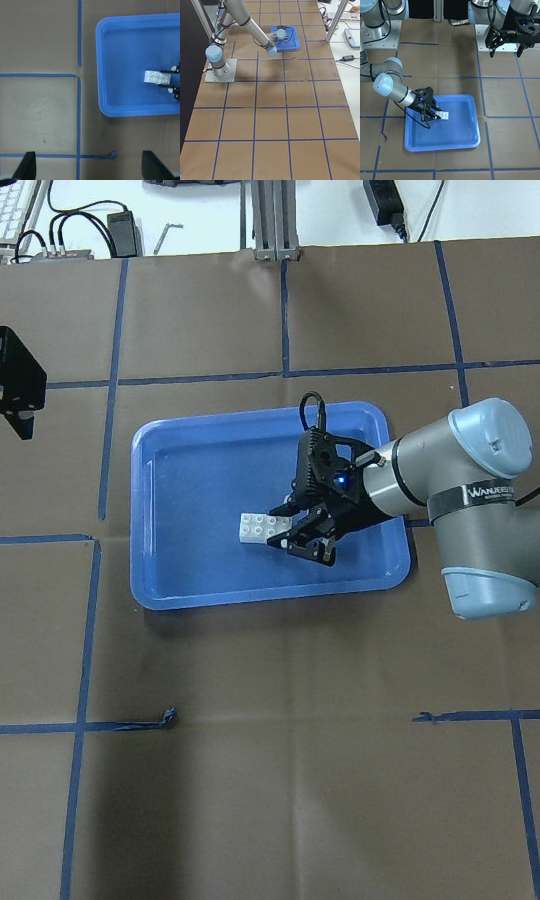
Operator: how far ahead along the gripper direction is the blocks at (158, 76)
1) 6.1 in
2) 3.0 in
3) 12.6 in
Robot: 3) 12.6 in
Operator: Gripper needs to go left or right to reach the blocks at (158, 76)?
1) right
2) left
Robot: 1) right
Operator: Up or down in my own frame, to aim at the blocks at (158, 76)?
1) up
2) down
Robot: 1) up
